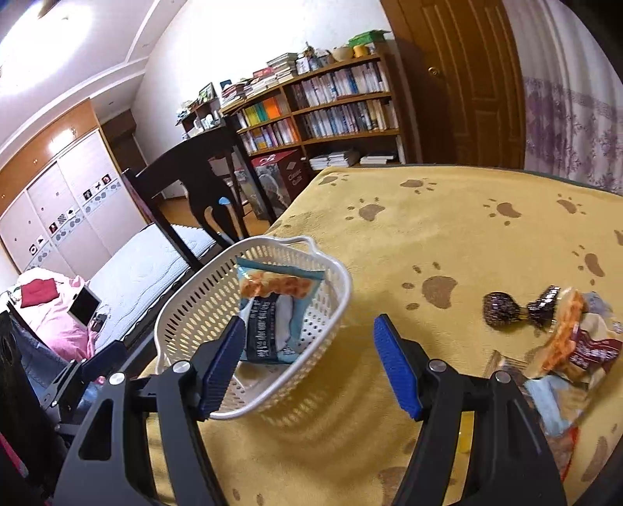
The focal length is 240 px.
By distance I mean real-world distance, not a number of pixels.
(1) How far is point (266, 84) from point (299, 68)?
Solution: About 319 millimeters.
(2) Camera distance of point (148, 302)?
Solution: Approximately 1042 millimeters.
(3) the depth at point (320, 377)?
Solution: About 198 millimeters.
(4) Between point (199, 195) and point (148, 302), what's the distance?
Solution: About 759 millimeters apart.
(5) Give the depth of point (266, 84) relative to the camera.
Solution: The camera is 1508 millimeters from point (266, 84).
(6) What is the depth separation between point (252, 256) and point (299, 68), the farther of the two?
Solution: 1057 millimeters, approximately.
(7) At what distance from the camera does point (273, 198) appear?
Solution: Estimated at 1919 millimeters.
